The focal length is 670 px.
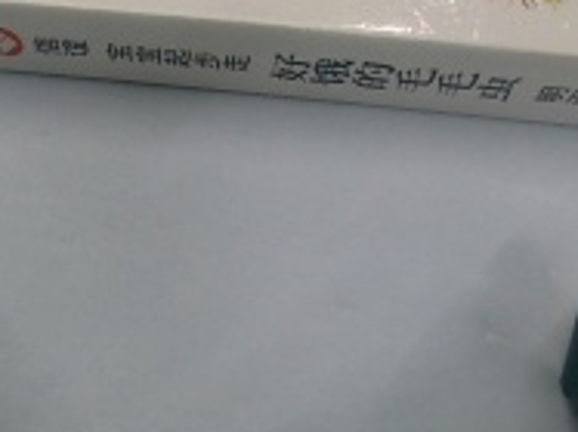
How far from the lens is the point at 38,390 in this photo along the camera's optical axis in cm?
9.0

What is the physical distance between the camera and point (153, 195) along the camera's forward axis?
0.352 feet

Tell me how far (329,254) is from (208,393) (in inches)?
1.15

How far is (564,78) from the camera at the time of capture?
11.7 centimetres

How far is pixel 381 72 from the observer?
0.12 meters

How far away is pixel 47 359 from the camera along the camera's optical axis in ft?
0.30

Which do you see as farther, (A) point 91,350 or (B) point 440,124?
(B) point 440,124

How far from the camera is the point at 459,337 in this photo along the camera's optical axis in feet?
0.34

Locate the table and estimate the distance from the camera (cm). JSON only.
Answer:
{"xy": [190, 307], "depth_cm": 10.0}

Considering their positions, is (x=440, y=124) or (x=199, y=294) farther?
(x=440, y=124)

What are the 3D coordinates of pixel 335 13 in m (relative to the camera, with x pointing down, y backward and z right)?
(-0.031, -0.109, 0.007)

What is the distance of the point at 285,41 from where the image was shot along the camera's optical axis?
0.11 m

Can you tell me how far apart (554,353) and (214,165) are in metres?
0.06

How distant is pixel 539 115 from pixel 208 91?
57mm

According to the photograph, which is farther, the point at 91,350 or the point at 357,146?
the point at 357,146

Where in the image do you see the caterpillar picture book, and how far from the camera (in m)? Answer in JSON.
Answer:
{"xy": [344, 69], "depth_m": 0.115}

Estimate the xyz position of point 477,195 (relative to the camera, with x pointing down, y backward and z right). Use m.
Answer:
(-0.003, -0.116, 0.030)

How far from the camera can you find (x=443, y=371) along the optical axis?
10.1 cm
